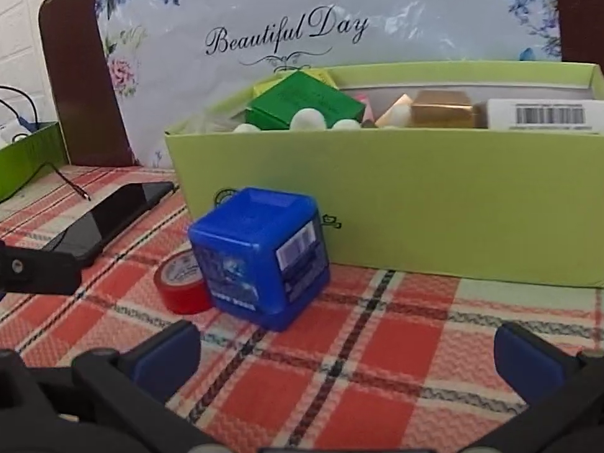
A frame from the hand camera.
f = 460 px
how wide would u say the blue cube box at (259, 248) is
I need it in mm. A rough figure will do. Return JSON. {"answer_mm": 68}
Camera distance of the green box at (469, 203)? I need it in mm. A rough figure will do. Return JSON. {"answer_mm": 228}
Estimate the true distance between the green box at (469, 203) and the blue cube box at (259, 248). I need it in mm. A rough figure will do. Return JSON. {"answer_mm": 106}
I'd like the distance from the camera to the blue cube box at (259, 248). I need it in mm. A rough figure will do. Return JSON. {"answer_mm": 214}
